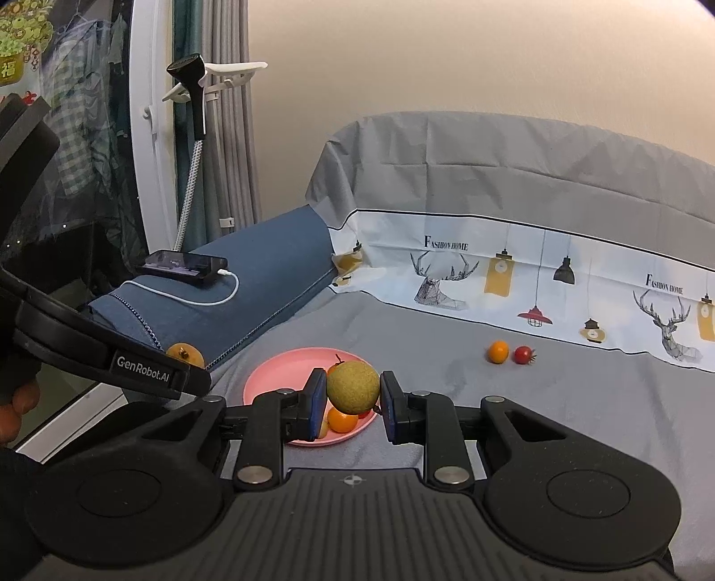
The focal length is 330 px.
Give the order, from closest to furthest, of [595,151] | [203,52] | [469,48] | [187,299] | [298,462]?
[298,462] → [187,299] → [595,151] → [469,48] → [203,52]

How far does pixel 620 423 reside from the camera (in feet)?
1.183

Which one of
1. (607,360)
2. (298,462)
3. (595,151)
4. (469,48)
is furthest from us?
(469,48)

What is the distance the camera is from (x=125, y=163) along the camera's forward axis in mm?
1439

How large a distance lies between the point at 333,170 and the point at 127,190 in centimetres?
157.5

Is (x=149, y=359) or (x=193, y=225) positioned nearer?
(x=149, y=359)

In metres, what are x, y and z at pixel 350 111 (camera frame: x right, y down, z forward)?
(-0.015, -0.595, 0.943)

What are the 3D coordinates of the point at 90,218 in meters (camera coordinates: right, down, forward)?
(-1.321, -0.405, 1.244)

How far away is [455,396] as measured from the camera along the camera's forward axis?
0.467 metres

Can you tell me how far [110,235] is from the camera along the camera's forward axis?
5.352 ft

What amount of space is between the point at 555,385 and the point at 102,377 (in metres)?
0.570

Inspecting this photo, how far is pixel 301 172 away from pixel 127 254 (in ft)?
4.710

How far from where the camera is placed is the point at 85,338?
83 mm

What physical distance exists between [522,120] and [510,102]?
10.9 centimetres

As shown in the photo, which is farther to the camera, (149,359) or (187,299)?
(187,299)

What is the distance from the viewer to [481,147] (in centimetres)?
69.6

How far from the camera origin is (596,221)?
24.82 inches

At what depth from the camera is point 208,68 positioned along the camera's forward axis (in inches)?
26.81

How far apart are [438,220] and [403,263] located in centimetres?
14.5

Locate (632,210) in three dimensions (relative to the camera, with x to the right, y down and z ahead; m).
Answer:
(0.674, -0.215, 0.578)

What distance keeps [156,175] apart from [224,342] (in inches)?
36.19

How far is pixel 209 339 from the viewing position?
0.470 meters

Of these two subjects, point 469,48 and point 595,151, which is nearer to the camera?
point 595,151
